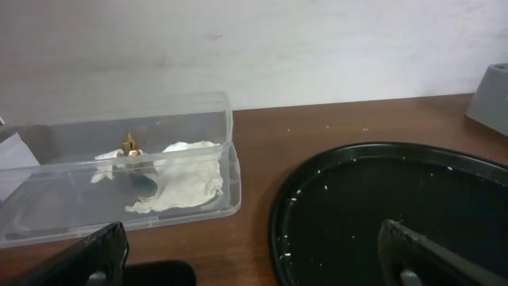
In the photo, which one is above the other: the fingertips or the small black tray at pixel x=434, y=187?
The small black tray at pixel x=434, y=187 appears above the fingertips in the photo.
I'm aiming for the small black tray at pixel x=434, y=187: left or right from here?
The answer is right.
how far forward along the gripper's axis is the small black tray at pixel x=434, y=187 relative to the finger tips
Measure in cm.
It's 22.2 cm.
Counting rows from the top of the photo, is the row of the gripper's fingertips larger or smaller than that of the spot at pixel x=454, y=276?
The row number is smaller for the gripper's fingertips.
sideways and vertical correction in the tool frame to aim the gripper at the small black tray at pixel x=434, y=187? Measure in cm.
Move the gripper 25.0 cm to the right and 13.8 cm down.
